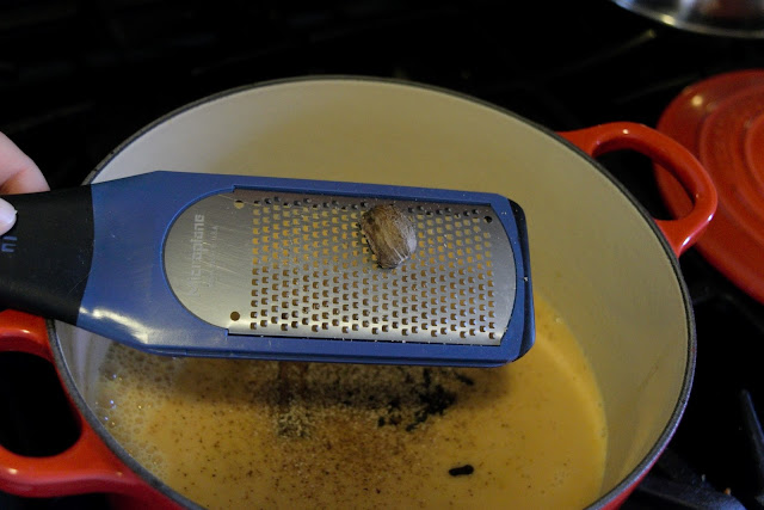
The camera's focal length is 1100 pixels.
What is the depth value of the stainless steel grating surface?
roughly 42.4 centimetres
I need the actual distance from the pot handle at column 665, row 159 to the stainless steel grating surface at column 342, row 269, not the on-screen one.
roughly 14.7 centimetres
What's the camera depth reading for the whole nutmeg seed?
roughly 41.8 centimetres
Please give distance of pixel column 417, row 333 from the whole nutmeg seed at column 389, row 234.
roughly 3.9 centimetres
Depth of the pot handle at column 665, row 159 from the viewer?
roughly 46.1 centimetres
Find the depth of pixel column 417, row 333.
roughly 41.5 centimetres
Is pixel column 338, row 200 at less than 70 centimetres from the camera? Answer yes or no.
yes
